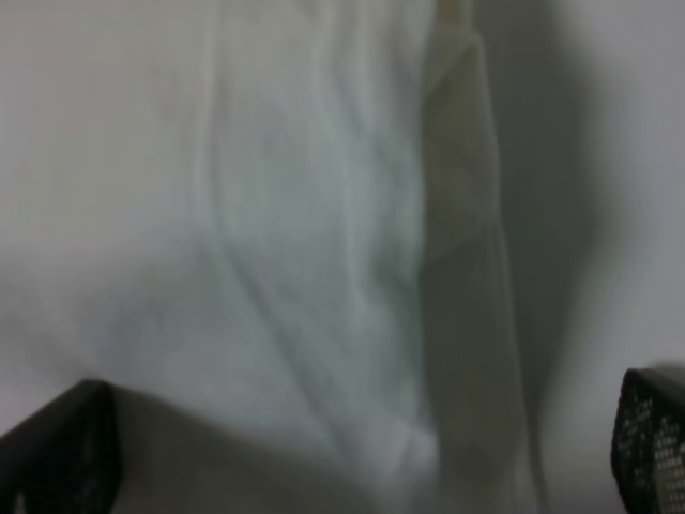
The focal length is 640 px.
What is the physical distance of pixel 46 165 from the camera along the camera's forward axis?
0.415ft

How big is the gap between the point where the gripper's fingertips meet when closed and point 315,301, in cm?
2.5

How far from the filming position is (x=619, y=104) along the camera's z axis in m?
0.108

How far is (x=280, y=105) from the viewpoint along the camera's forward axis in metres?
0.119

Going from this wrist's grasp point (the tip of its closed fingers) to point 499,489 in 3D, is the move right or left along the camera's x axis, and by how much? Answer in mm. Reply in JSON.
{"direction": "right", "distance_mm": 25}

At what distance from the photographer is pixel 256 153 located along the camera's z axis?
0.393ft

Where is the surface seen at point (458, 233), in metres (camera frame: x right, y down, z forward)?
(0.022, -0.005, 0.118)

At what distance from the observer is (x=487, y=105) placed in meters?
0.114

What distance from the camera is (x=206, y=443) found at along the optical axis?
122mm

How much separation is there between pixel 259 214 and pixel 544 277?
52 mm

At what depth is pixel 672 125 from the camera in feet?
0.352

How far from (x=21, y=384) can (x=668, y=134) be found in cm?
12.6

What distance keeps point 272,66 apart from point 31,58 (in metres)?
0.048

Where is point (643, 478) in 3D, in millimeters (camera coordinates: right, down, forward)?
(51, 37, 110)

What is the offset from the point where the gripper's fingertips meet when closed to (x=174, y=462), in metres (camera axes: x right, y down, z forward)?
(-0.036, 0.007, 0.003)

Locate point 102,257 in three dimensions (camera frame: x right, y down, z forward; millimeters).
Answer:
(-45, -1, 124)

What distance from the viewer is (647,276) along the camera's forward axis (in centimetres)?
11.1

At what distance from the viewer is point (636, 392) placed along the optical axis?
11.2 cm

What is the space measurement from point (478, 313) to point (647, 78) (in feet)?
0.159

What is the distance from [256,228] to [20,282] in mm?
49
